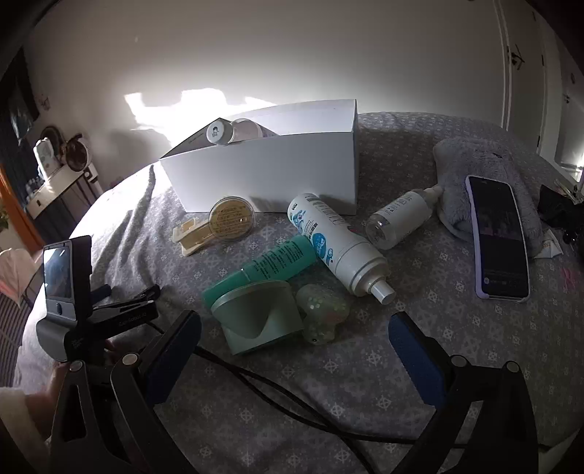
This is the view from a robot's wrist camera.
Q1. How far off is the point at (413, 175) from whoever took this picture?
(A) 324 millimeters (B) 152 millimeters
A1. A

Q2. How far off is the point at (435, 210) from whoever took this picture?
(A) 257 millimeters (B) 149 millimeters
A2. A

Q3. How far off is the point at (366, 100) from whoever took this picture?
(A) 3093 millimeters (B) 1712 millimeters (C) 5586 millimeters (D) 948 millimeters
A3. D

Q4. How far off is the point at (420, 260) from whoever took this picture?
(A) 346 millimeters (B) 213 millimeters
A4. B

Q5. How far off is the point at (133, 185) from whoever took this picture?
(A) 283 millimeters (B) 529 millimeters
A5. B

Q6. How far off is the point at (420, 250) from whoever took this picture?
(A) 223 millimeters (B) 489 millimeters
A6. A

